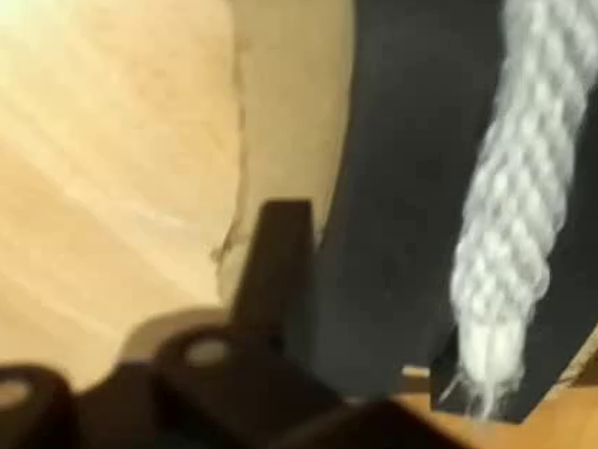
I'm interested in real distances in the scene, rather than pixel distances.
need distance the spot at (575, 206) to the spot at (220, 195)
5.3 inches

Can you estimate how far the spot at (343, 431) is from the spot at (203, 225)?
9.0 inches

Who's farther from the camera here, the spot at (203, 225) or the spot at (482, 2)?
the spot at (203, 225)

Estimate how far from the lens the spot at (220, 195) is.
12.2 inches

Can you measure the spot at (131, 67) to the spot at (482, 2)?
5.2 inches

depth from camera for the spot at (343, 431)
3.6 inches

